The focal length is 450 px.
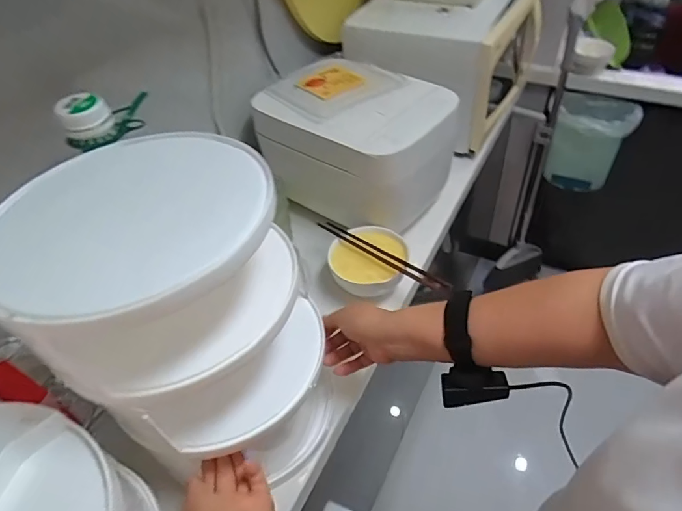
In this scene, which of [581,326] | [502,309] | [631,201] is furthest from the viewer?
[631,201]

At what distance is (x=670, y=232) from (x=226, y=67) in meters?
1.71

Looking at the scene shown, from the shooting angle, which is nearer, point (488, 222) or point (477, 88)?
point (477, 88)

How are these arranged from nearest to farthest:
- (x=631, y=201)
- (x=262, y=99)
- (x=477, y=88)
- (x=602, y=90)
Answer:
1. (x=262, y=99)
2. (x=477, y=88)
3. (x=602, y=90)
4. (x=631, y=201)

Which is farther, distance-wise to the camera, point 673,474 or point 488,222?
point 488,222

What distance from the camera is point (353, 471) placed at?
1.63m

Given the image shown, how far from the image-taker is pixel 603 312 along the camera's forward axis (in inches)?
14.72

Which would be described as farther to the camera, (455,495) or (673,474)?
(455,495)

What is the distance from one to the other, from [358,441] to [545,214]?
3.632 feet

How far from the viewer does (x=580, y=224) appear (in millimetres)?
1700

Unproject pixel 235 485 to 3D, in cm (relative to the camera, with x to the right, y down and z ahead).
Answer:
(-10.9, 24.2, 48.5)

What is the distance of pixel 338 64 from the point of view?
84.6 cm

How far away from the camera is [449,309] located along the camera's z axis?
0.48 m

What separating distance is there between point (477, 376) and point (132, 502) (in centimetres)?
35.4

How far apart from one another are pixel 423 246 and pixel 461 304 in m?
0.63

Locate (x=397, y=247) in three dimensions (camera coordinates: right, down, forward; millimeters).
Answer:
(95, -13, 735)

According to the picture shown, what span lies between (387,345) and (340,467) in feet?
4.30

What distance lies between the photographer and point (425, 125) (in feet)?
2.36

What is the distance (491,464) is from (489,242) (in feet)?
2.85

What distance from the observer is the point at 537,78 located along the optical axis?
127.5 centimetres

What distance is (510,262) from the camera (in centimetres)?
156.2

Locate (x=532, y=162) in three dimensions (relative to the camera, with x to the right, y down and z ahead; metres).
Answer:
(0.594, -0.289, 1.347)

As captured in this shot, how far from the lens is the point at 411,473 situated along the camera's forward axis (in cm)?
133.3
